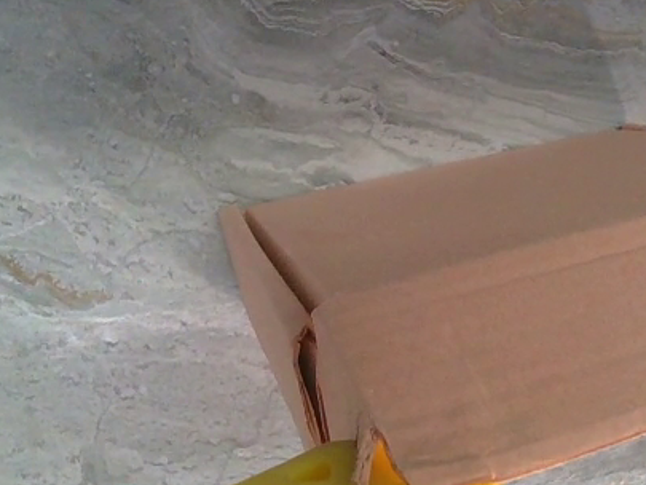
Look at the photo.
### Looking at this photo, what's the depth of the spot at pixel (342, 8)?
Options: 10.1 centimetres | 18.9 centimetres
18.9 centimetres

### Could you estimate how far the spot at pixel (605, 27) is from the camera?
Options: 21.4 centimetres | 10.0 centimetres
21.4 centimetres

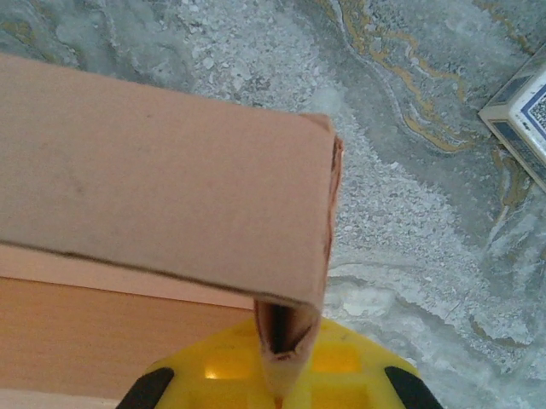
### Looking at this photo, what's the depth of the spot at pixel (188, 24)?
Options: 12.1 centimetres | 17.5 centimetres
12.1 centimetres

### Could you estimate how far the spot at pixel (392, 40) is from the camera?
Options: 6.7 centimetres | 3.4 centimetres | 1.8 centimetres | 12.9 centimetres
12.9 centimetres

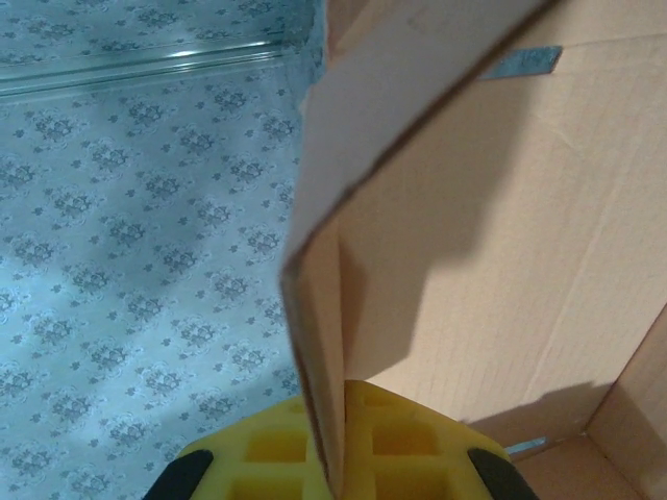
### Looking at this photo, what's the depth of the spot at pixel (31, 472)?
Options: 125.4 centimetres | 11.9 centimetres | 26.1 centimetres | 57.2 centimetres
57.2 centimetres

### Could you estimate how far the spot at pixel (280, 239) is from the camera?
Options: 138.6 centimetres | 65.5 centimetres
65.5 centimetres

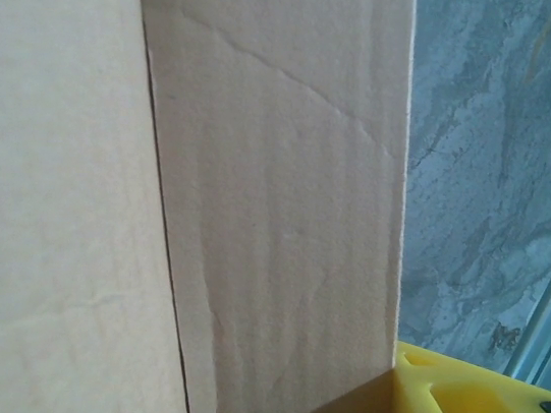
### Looking at this photo, what's the depth of the spot at pixel (521, 395)?
Options: 6.3 centimetres | 9.5 centimetres | 2.7 centimetres | 4.1 centimetres
6.3 centimetres

### Could you estimate how far the spot at pixel (492, 393) is from the camera?
Options: 11.7 centimetres | 6.4 centimetres
6.4 centimetres

